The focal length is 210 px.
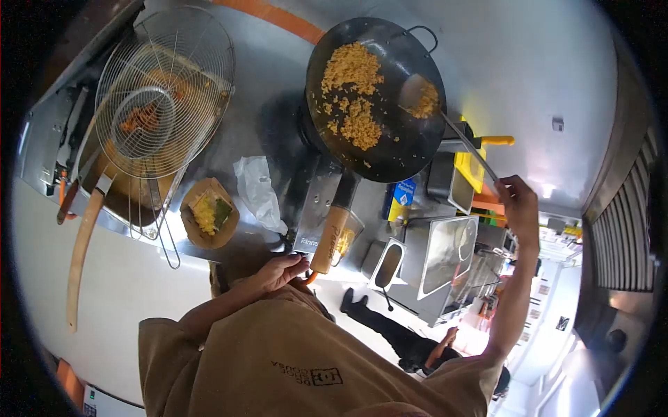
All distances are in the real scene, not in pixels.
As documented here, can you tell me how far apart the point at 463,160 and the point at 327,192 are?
0.618 meters

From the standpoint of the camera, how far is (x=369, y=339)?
1.262 m

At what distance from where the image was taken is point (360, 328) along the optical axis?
4.793 ft

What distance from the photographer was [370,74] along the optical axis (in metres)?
0.460

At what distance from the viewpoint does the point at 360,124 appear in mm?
483

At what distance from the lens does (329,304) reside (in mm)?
1874

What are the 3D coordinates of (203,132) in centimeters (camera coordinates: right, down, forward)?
(-22.1, -12.8, 27.9)

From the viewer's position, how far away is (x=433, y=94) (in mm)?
377

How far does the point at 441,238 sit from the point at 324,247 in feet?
2.680

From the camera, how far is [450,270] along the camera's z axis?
3.344ft

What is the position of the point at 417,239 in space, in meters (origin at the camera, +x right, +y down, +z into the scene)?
(0.328, 0.118, 0.844)

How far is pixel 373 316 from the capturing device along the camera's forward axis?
1642 millimetres

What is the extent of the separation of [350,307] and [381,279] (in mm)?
1230

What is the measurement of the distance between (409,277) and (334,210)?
647mm

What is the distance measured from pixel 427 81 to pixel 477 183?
2.372ft

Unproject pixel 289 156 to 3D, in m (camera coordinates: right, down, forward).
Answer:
(-0.146, -0.160, 0.605)

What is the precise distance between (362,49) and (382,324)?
5.765 ft

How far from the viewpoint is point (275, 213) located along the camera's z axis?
510 millimetres
